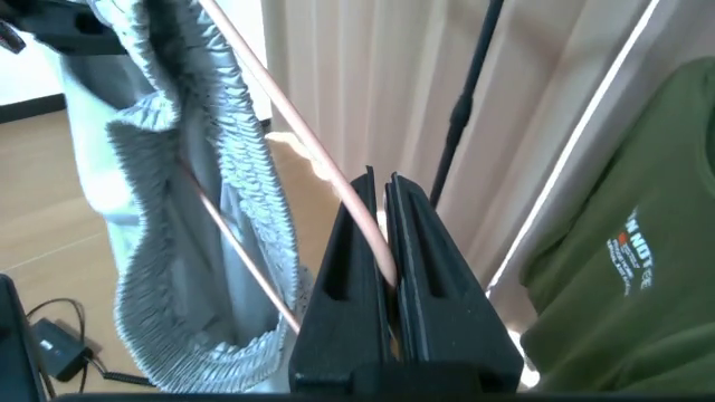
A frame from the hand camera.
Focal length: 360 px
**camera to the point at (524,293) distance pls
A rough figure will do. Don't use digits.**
forty-one inches

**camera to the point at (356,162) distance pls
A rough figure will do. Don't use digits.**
fifty-seven inches

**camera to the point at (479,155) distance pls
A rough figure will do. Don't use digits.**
thirty-eight inches

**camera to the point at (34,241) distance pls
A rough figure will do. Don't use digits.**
fifty-four inches

